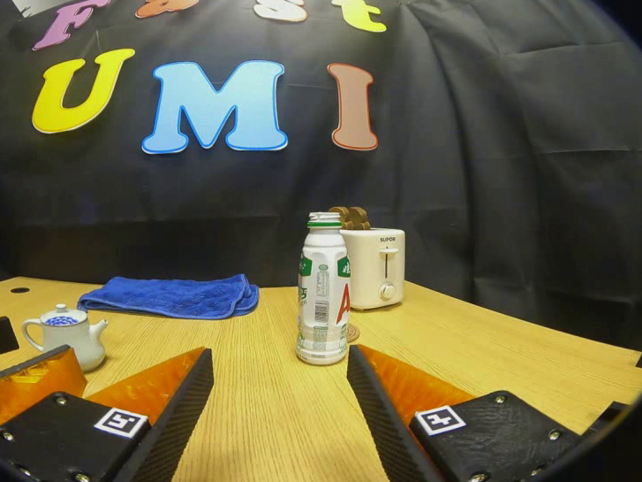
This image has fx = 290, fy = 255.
Question: How much greater is the camera distance to the surface at column 176, row 170 than to the surface at column 311, row 277? Use a full sentence.
Answer: Along the depth axis, the surface at column 176, row 170 lies beyond the surface at column 311, row 277 by 253 mm.

Question: How do the surface at column 45, row 158 and the surface at column 377, row 80 compare, which is closer to the camera? Use a full sentence.
Answer: Out of the surface at column 45, row 158 and the surface at column 377, row 80, closest to the camera is the surface at column 45, row 158.

Question: What's the distance to the surface at column 463, row 331 from the camera position? Use a full sentence.
Answer: The camera's distance to the surface at column 463, row 331 comes out to 405 mm.

Question: Could you estimate how far the surface at column 229, row 156 is from the camera? Use a full sentence.
Answer: The surface at column 229, row 156 has a depth from the camera of 592 mm.

Question: How far is the surface at column 119, row 187 from me, looking through this camera? Use a full sentence.
Answer: From where the picture was taken, the surface at column 119, row 187 is about 518 mm away.

